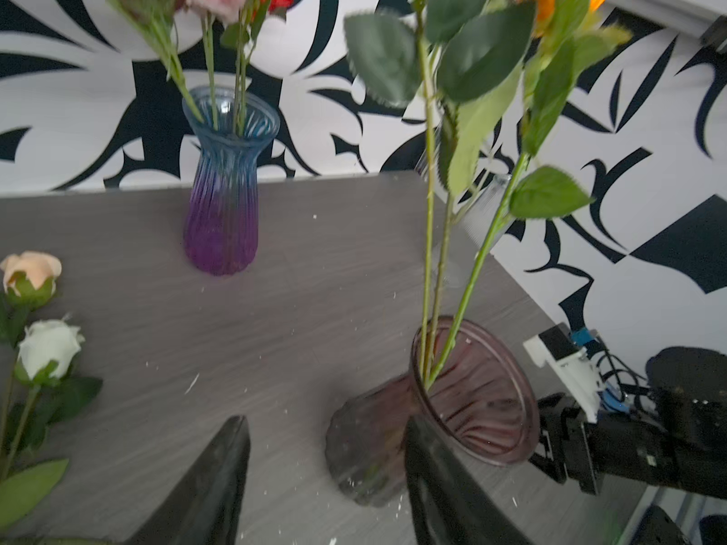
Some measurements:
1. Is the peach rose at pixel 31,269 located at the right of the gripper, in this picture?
no
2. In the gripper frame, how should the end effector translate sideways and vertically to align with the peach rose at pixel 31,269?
325 millimeters to the left / 74 millimeters down
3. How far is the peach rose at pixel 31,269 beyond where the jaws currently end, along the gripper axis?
245 millimeters
